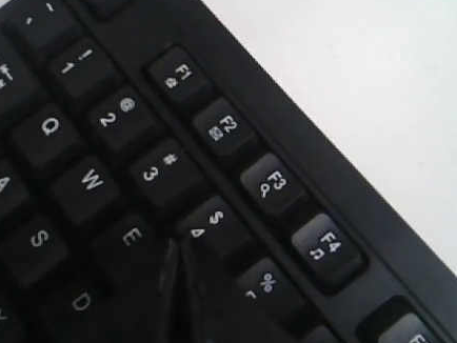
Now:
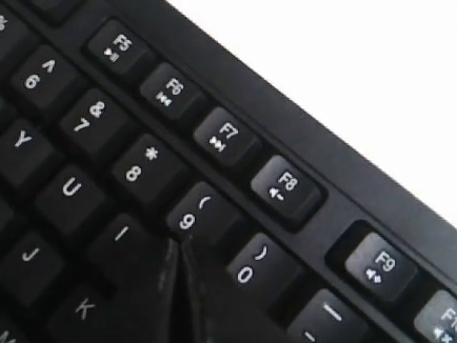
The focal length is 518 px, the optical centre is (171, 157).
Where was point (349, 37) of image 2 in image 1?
out of view
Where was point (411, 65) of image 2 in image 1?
out of view
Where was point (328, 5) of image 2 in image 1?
out of view
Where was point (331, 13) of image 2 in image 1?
out of view
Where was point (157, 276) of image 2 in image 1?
on the gripper
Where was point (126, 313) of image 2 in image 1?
on the gripper
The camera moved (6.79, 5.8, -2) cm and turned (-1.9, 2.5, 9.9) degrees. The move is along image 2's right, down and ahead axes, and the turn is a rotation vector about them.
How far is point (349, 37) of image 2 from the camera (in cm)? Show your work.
Match in image 1: out of view, so can't triangulate
Depth ≈ 16.2 cm
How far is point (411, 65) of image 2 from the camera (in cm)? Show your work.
Match in image 1: out of view, so can't triangulate
Depth ≈ 15.9 cm
